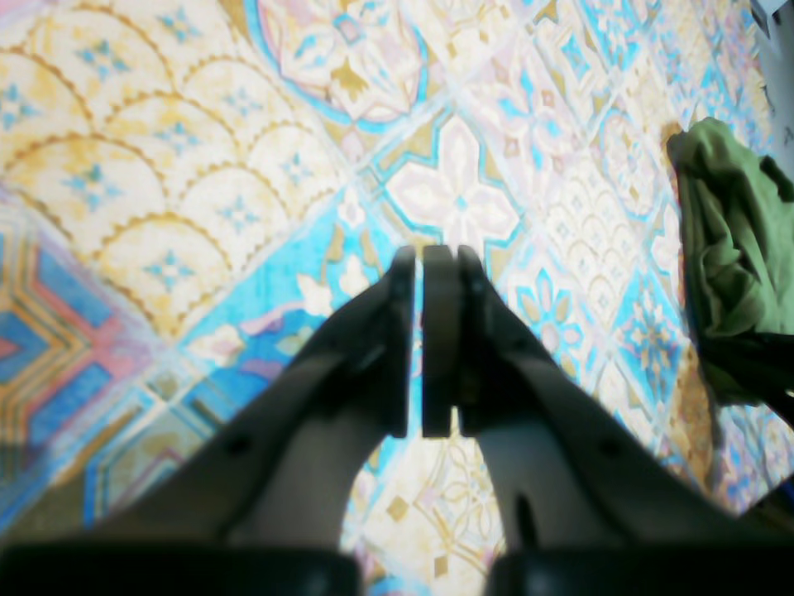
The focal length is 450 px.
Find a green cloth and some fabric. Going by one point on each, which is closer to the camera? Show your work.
Green cloth: at (741, 224), depth ≈ 39.2 cm
Fabric: at (182, 160), depth ≈ 14.0 cm
Comparison: 14.0 < 39.2
Closer to the camera: fabric
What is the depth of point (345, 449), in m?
0.087
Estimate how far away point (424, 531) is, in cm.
17.8
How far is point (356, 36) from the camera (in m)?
0.193
